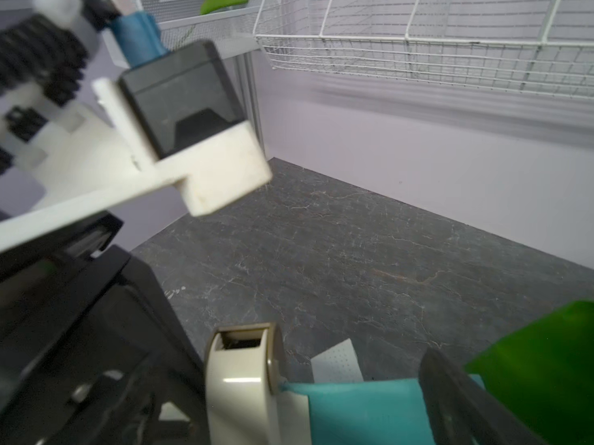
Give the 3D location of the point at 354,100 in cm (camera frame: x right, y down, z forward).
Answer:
(11.6, -22.7, 53.9)

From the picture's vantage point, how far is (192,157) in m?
0.078

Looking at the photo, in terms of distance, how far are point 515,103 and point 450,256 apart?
0.766 feet

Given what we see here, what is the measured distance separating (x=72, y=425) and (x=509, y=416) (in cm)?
10.3

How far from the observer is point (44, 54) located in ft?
0.216

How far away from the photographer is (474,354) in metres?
0.352

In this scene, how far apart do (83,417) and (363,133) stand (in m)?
0.573

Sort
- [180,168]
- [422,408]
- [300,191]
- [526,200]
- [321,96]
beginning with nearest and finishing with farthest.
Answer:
[180,168]
[422,408]
[526,200]
[321,96]
[300,191]

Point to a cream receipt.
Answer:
[292, 422]

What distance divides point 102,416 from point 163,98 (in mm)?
77

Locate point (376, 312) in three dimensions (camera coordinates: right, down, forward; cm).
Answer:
(11.6, 12.1, 40.4)

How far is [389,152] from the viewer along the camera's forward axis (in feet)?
1.797

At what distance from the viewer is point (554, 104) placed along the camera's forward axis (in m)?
0.369

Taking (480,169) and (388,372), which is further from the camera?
(480,169)

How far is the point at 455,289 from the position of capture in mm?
423

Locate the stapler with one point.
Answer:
(243, 393)

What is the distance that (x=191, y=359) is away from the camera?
0.117 m

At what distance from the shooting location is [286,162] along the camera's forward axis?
745 millimetres

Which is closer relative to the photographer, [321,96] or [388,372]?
[388,372]
